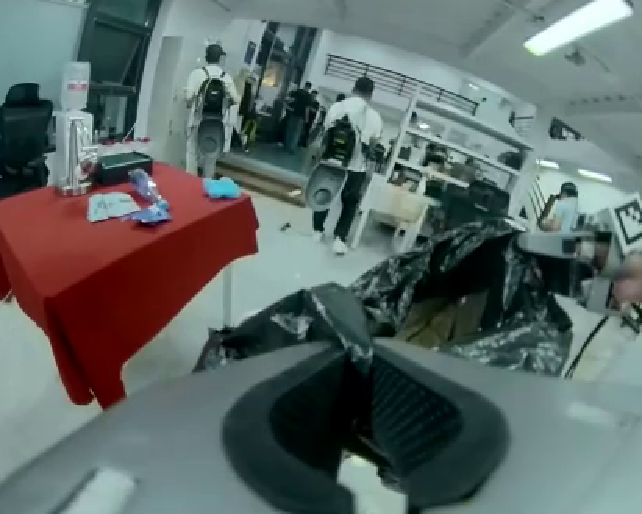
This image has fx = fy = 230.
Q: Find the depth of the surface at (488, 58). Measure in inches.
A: 84.5
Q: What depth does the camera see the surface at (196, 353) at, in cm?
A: 114.9
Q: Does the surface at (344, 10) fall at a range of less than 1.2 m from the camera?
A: No.
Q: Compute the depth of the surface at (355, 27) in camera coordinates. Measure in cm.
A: 249.6
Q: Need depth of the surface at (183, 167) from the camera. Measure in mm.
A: 3113
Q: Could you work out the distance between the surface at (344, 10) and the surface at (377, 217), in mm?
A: 3196
